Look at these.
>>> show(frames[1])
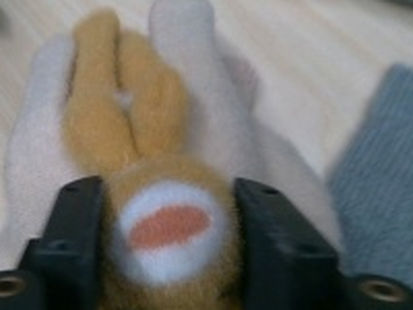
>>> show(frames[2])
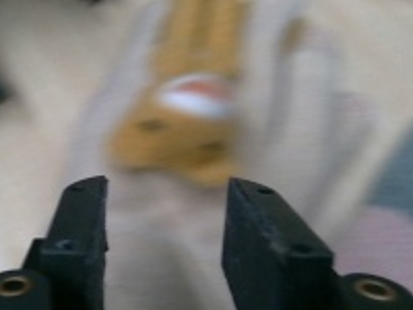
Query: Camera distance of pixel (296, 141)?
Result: 191 mm
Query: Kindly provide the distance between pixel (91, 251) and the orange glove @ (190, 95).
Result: 79 mm
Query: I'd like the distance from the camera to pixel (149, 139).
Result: 140 mm
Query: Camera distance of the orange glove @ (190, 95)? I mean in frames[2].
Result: 142 mm
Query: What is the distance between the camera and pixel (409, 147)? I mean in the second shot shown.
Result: 195 mm
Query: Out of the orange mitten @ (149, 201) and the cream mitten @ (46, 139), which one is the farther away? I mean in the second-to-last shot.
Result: the cream mitten
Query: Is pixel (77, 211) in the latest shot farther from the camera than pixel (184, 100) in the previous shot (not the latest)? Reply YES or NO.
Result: NO
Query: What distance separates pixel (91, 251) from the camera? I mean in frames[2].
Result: 72 mm
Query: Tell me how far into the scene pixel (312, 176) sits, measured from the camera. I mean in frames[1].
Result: 178 mm
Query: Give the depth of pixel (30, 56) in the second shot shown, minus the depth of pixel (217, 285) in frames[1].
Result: 134 mm
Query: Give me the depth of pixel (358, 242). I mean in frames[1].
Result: 159 mm
